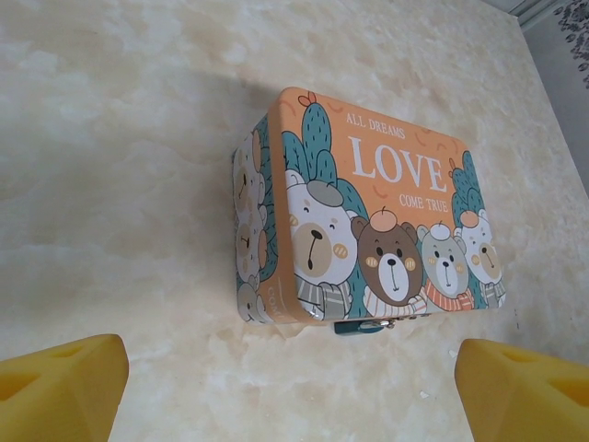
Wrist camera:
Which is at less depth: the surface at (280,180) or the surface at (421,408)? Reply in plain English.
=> From the camera's viewpoint, the closer of the surface at (280,180) and the surface at (421,408) is the surface at (280,180).
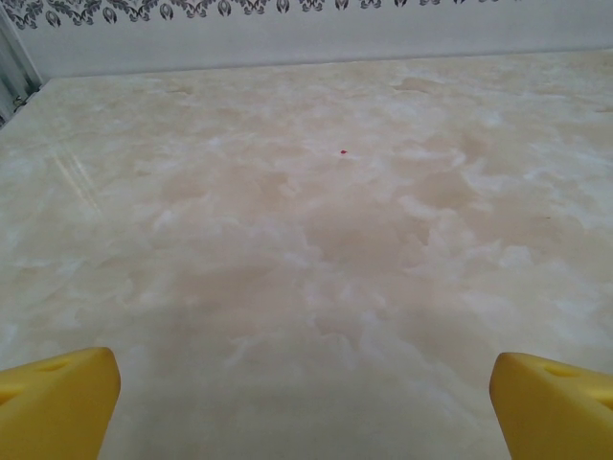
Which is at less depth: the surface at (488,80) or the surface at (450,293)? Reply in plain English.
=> From the camera's viewpoint, the closer of the surface at (488,80) and the surface at (450,293) is the surface at (450,293).
